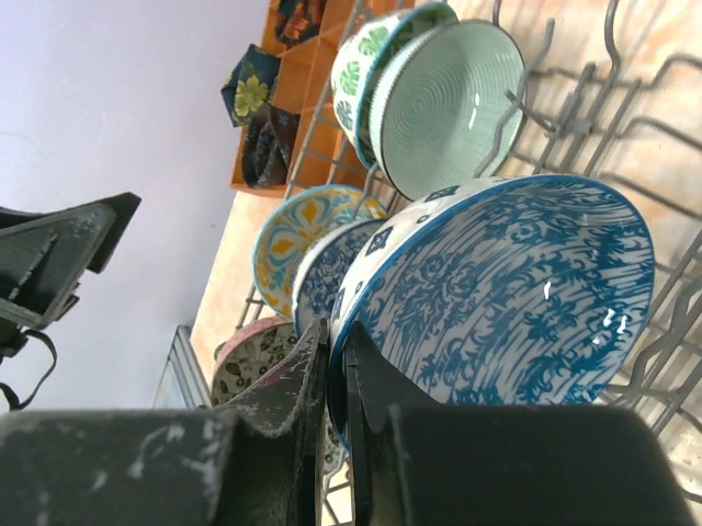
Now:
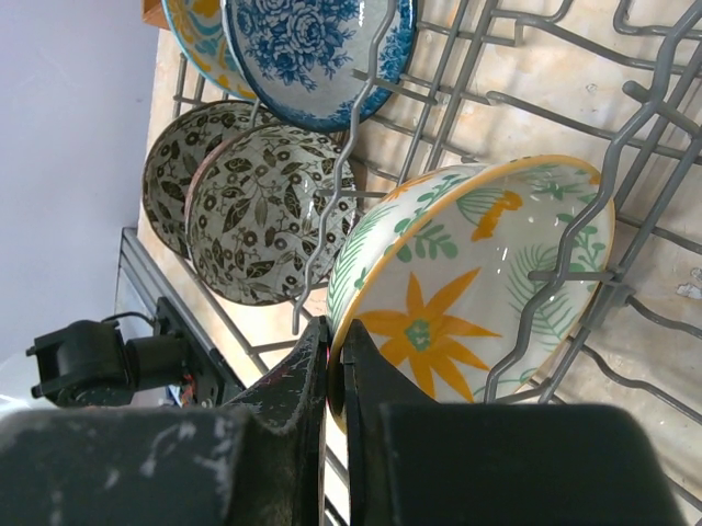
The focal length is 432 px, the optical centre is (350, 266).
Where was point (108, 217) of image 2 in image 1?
[167, 315]
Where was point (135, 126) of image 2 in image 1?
[205, 244]
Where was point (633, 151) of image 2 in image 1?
hidden
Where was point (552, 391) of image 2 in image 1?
out of view
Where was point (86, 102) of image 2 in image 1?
[170, 225]
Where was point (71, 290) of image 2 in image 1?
[124, 373]
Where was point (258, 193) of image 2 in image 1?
hidden
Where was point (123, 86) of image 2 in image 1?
[202, 213]
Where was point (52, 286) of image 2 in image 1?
[109, 368]
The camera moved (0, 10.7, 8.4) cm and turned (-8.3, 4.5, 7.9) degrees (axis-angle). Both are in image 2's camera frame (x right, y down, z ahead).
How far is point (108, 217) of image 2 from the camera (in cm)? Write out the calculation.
Same point in image 1: (167, 315)
Lens distortion: small
With the camera's turn undone = (167, 315) rotated by (8.3, -4.5, -7.9) degrees = (132, 281)
Parallax in y = 281 − 217 = 64 px
Pixels from centre = 281 − 266 = 15 px
Depth = (focal length × move down − pixels from centre × move ahead) / parallax = (432 × 10.7 − 15 × 8.4) / 64 = (4622.4 − 126) / 64 = 4496.4 / 64 = 70.3 cm
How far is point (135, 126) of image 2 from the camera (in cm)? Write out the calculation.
Same point in image 1: (205, 244)
Lens distortion: small
With the camera's turn undone = (205, 244) rotated by (8.3, -4.5, -7.9) degrees = (158, 203)
Parallax in y = 203 − 126 = 77 px
Pixels from centre = 203 − 266 = -63 px
Depth = (focal length × move down − pixels from centre × move ahead) / parallax = (432 × 10.7 − (-63) × 8.4) / 77 = (4622.4 − (-529.2)) / 77 = 5151.6 / 77 = 66.9 cm
